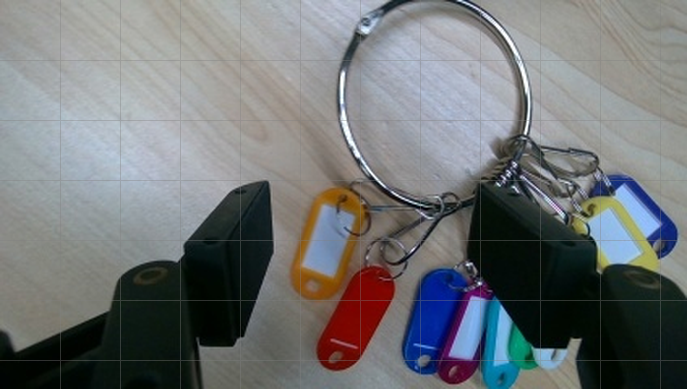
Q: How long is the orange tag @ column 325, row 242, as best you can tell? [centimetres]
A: 4.8
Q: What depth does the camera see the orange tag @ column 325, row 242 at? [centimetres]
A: 14.4
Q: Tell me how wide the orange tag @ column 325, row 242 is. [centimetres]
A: 2.2
